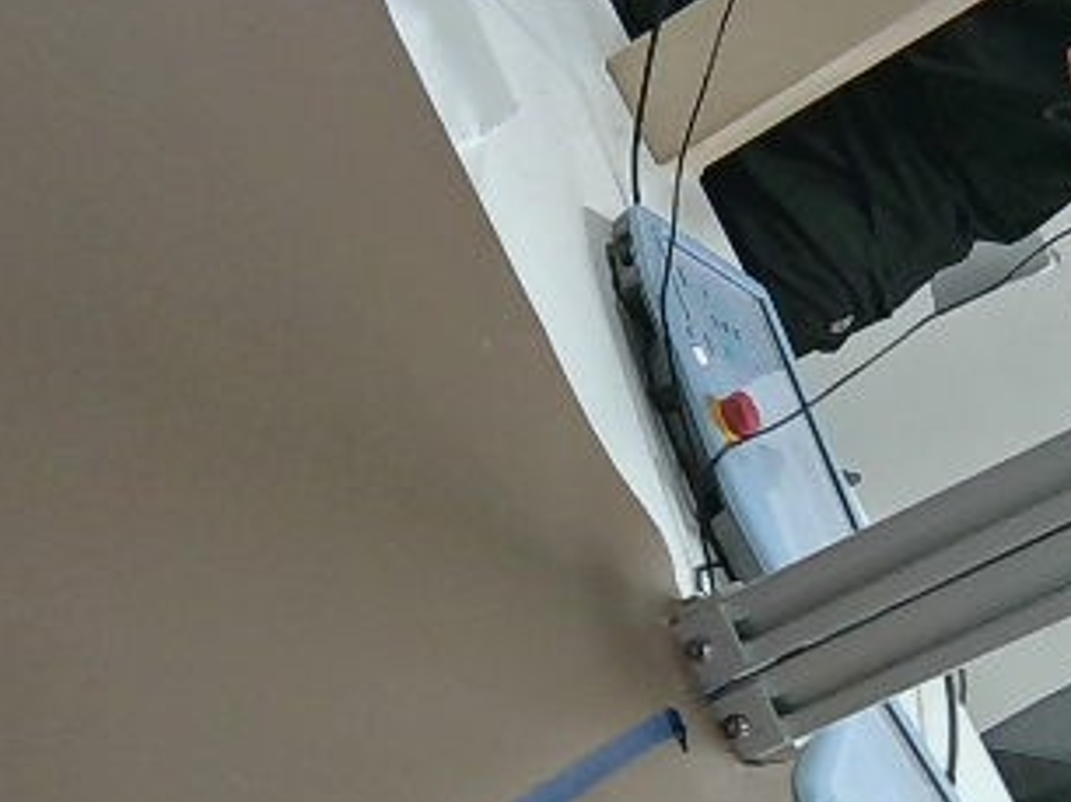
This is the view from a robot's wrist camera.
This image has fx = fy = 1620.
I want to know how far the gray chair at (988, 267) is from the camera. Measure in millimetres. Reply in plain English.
Approximately 1797 mm.

